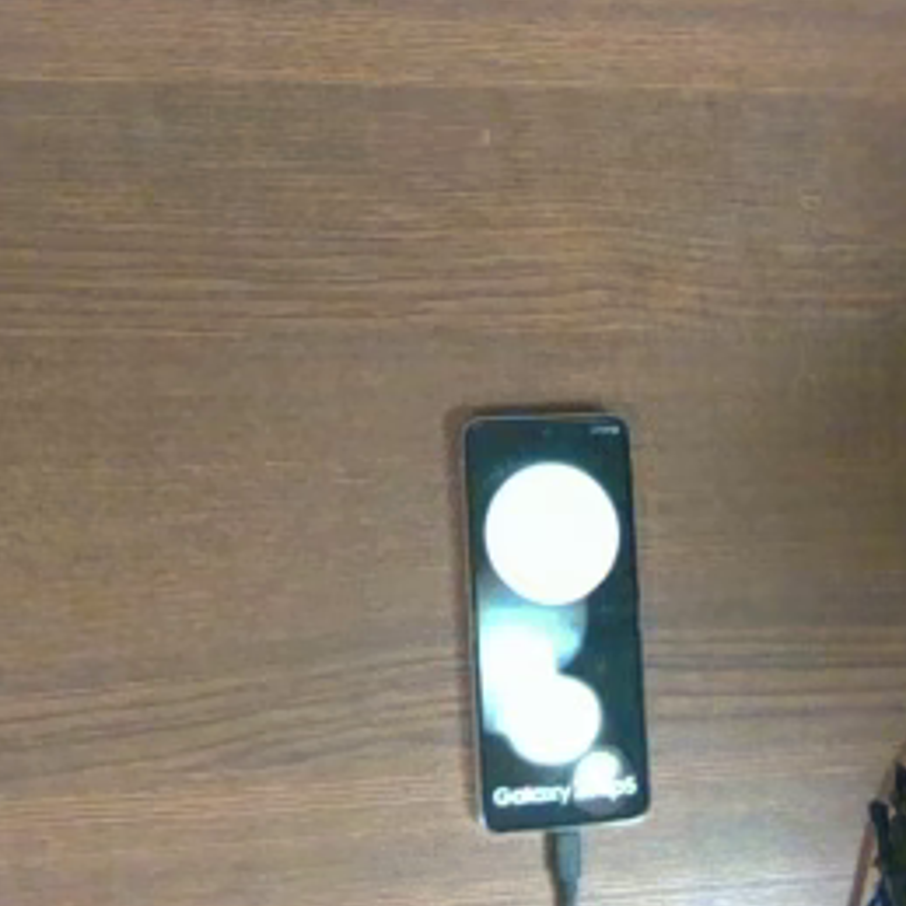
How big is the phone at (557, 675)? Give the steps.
Physical size ~ 16.4 cm
Endpoints: (545, 415), (565, 823)
Apparent size = sqrt((565 - 545)**2 + (823 - 415)**2) = 408 px
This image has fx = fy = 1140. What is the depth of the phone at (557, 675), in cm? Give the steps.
Distance = focal length * physical size / apparent size = 1140 * 16.4 / 408 = 45.8 cm
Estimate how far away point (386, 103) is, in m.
0.477
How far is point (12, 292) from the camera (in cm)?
44.4
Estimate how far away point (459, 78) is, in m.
0.484
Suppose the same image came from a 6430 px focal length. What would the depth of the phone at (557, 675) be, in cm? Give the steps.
Distance = focal length * physical size / apparent size = 6430 * 16.4 / 408 = 258.5 cm
